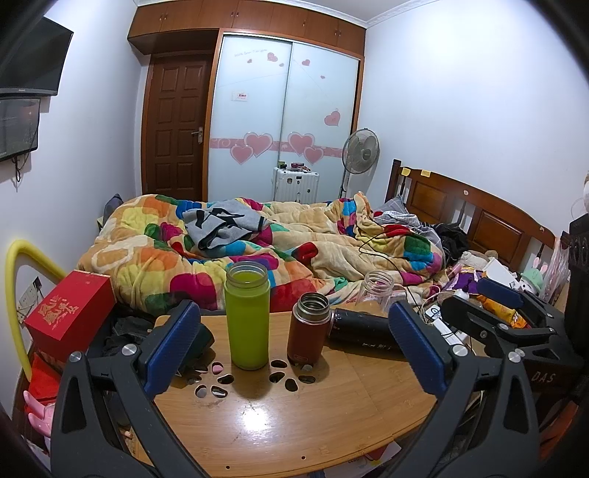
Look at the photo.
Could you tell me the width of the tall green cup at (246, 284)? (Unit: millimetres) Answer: 59 mm
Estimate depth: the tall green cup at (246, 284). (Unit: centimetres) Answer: 27.2 cm
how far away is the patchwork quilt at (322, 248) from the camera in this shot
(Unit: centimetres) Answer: 81.8 cm
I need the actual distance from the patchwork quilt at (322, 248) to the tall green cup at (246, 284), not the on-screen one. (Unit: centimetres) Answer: 56.9 cm
